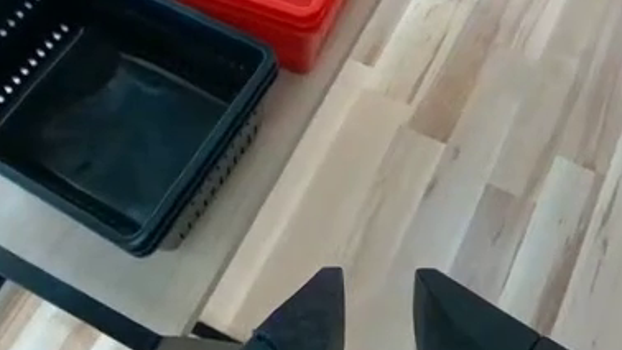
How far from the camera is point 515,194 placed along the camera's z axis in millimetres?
439

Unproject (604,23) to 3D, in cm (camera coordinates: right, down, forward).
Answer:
(28.2, -14.6, 50.2)

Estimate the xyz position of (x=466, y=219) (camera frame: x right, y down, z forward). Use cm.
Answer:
(12.9, 3.7, 43.4)

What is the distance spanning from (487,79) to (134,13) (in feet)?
1.06

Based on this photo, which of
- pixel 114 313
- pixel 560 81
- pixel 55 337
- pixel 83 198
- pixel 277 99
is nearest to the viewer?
pixel 114 313

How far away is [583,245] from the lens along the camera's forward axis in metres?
0.42

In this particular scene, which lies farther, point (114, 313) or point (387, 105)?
point (387, 105)

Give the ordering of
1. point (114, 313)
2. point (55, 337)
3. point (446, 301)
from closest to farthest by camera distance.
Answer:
point (446, 301) → point (114, 313) → point (55, 337)

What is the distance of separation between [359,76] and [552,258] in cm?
23.2

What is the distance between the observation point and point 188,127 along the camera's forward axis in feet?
0.98

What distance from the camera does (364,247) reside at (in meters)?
0.43

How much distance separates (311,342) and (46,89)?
296 millimetres

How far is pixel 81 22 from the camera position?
0.33 metres

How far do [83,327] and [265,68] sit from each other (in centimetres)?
28.9

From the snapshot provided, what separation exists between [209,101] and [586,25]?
1.283ft

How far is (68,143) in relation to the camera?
0.983 ft

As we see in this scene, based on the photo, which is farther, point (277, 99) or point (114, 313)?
point (277, 99)

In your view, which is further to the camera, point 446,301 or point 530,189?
point 530,189

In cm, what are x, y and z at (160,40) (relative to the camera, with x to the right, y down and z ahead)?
(-8.0, -7.2, 29.4)

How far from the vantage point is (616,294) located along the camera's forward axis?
0.40 meters

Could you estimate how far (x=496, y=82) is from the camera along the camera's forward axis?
484 millimetres

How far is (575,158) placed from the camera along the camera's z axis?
0.45m

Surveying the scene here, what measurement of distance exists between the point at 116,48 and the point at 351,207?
0.714ft
